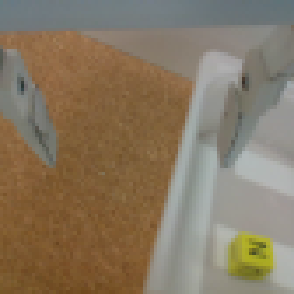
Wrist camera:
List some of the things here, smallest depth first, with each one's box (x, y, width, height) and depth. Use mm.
- yellow letter cube: [228, 231, 45, 49], 366 mm
- white plastic tray: [144, 52, 150, 242], 429 mm

